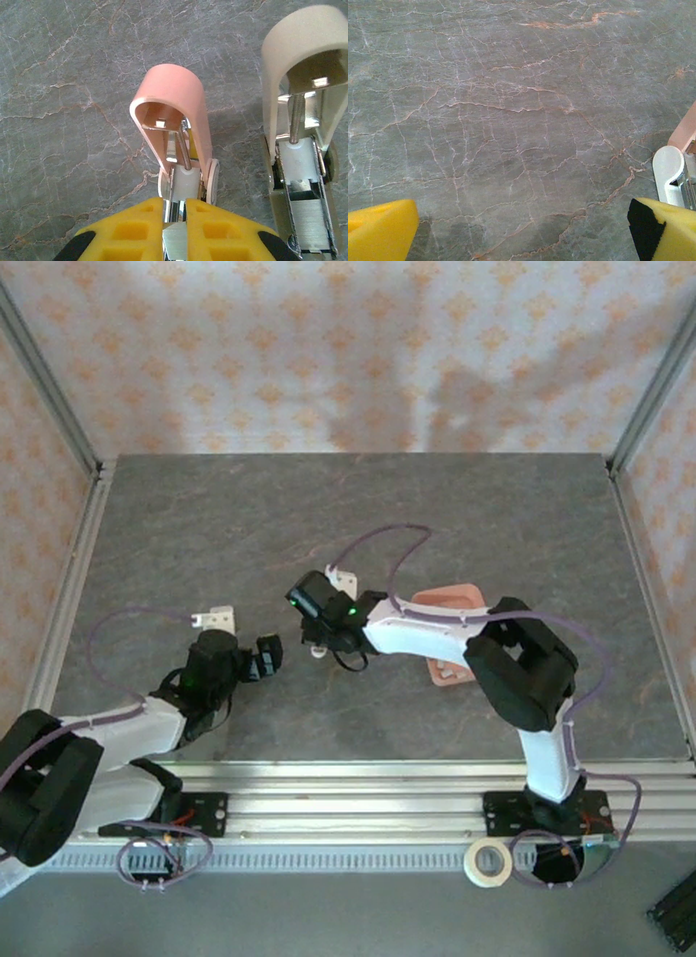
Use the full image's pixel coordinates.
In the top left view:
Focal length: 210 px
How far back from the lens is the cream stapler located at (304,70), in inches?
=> The camera is 2 inches from the cream stapler located at (304,70).
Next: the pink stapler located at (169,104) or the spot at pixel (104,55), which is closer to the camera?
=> The pink stapler located at (169,104) sits closer.
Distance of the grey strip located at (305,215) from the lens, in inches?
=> Its depth is about 4 inches.
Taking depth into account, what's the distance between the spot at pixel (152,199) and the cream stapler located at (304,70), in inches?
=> I get 3 inches.
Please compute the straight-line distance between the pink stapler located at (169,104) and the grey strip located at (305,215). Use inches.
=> About 3 inches.
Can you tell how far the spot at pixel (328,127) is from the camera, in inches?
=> About 3 inches.
